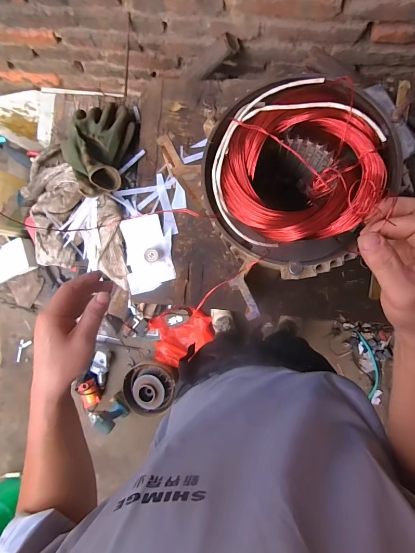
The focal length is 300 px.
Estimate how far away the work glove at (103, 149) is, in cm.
61.0
